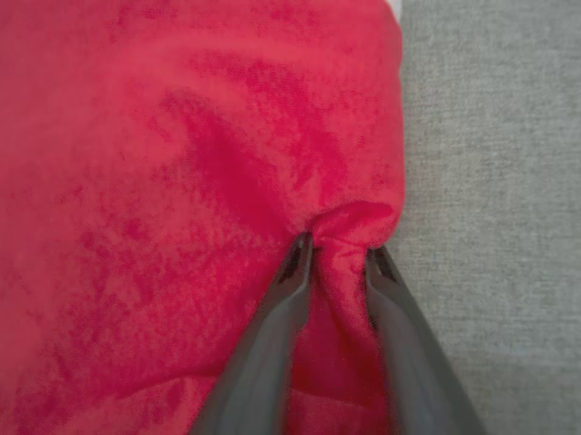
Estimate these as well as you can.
> Which is at a greater distance from the camera, the point at x=419, y=156 or the garment near x=149, y=181? Answer in JSON.
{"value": "garment near x=149, y=181"}
> Nearer to camera: the point at x=492, y=255, or the point at x=243, y=220? Answer in JSON.
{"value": "point at x=492, y=255"}
> Is the point at x=230, y=277 at less than 170 mm from the camera? Answer in JSON.
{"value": true}
